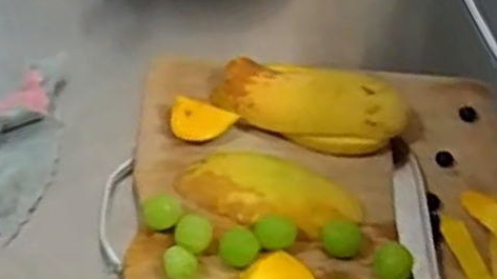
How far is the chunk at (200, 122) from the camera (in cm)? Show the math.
Opposite edges: (170, 107), (233, 124)
Actual span: about 5.9 cm
Span in pixels = sqrt((233 - 170)^2 + (124 - 107)^2) = 65 px
Focal length: about 760 px
Depth = focal length * actual span / span in pixels = 760 * 5.9 / 65 = 69.0 cm
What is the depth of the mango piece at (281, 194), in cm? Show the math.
Opposite edges: (181, 173), (363, 210)
Actual span: about 15.6 cm
Span in pixels = sqrt((363 - 181)^2 + (210 - 173)^2) = 186 px
Depth = focal length * actual span / span in pixels = 760 * 15.6 / 186 = 63.7 cm
